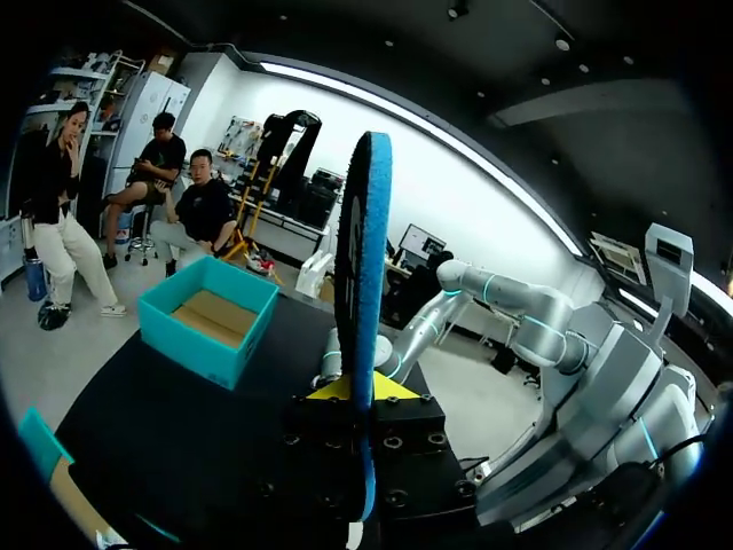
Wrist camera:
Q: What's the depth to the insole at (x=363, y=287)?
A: 73 millimeters
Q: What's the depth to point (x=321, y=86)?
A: 2471 millimeters
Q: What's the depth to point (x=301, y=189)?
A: 2569 millimeters
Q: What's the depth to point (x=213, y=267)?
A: 732 millimeters
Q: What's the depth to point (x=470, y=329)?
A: 3937 millimeters
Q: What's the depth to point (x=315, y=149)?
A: 2790 millimeters
